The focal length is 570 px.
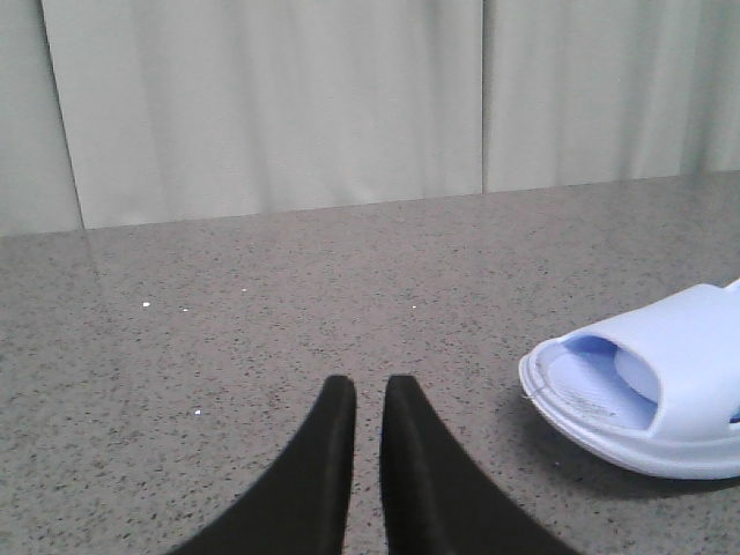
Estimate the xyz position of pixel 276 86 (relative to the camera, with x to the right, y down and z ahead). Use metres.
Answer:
(-0.098, -0.176, 0.598)

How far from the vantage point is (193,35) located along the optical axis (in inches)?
21.72

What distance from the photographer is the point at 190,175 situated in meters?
0.596

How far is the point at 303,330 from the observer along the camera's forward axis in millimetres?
393

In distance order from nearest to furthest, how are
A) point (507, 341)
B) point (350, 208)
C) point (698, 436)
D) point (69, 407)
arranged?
point (698, 436) < point (69, 407) < point (507, 341) < point (350, 208)

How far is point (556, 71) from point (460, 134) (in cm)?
12.6

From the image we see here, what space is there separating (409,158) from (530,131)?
0.467ft

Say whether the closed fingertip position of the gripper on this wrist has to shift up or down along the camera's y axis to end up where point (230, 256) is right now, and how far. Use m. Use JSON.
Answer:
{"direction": "up", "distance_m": 0.032}

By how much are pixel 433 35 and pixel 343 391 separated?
1.855 ft

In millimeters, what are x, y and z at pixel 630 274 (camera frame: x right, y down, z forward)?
(206, 16, 454)

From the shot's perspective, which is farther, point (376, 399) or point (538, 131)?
point (538, 131)

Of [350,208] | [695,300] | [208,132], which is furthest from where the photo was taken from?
[350,208]

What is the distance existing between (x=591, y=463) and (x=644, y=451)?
0.128 feet

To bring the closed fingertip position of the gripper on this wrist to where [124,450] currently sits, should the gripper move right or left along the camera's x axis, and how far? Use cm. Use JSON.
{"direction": "left", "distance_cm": 12.4}

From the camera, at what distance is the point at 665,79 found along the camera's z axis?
0.664 m

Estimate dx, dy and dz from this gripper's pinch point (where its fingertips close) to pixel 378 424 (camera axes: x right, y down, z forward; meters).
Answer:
(0.005, 0.057, 0.186)

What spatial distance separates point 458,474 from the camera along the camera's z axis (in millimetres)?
78

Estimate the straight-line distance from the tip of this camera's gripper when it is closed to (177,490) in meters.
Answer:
0.189

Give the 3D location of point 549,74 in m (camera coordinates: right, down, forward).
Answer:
(0.198, -0.199, 0.634)

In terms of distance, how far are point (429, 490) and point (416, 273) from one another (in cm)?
39.8

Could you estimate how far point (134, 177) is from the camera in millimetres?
583

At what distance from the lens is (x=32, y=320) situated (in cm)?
41.8

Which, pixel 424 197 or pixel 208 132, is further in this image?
pixel 424 197

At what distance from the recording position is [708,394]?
24.1cm

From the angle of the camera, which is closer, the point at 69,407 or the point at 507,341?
the point at 69,407

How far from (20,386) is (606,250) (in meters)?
0.452

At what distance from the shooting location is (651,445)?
9.32 inches
